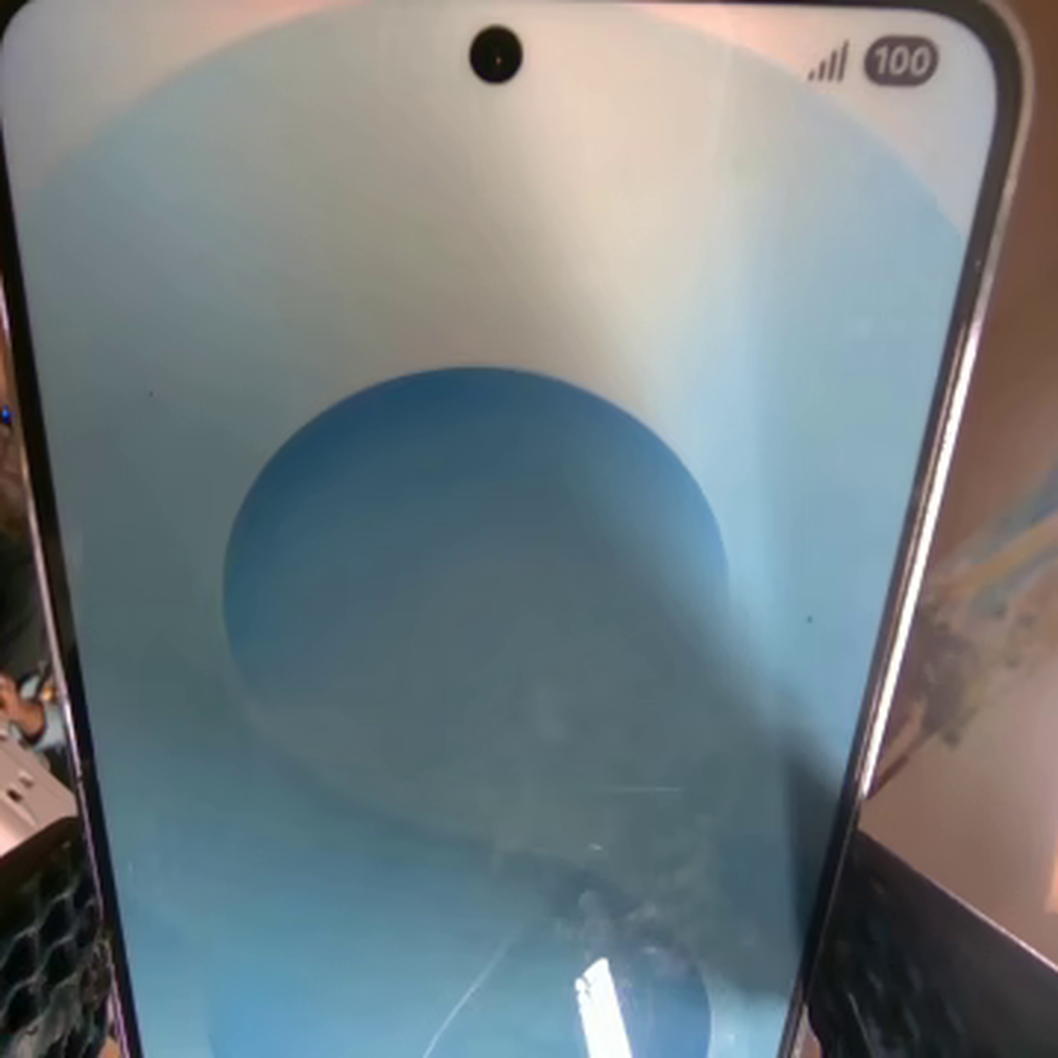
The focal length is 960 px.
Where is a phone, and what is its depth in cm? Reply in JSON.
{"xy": [489, 277], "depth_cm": 6.7}
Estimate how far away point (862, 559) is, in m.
0.075
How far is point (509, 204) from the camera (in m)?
0.065
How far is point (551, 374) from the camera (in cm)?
7.0
